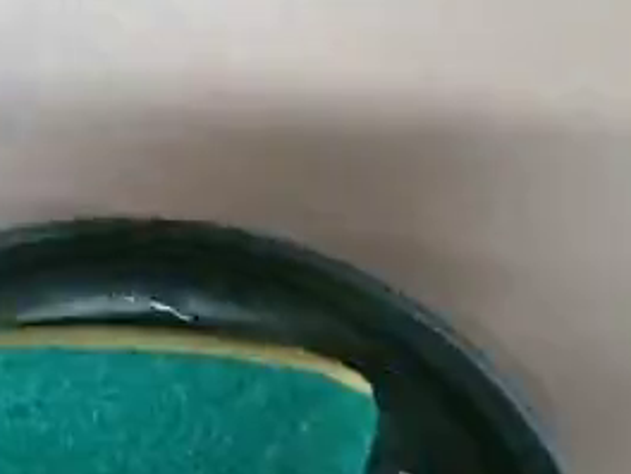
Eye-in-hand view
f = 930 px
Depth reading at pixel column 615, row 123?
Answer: Approx. 16.7 centimetres
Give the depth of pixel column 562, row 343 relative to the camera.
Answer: Approx. 17.4 centimetres
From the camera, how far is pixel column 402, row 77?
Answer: Approx. 16.3 centimetres
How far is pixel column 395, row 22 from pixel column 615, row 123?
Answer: Approx. 4.2 centimetres
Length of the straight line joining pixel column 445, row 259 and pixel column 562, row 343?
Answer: Approx. 2.7 centimetres
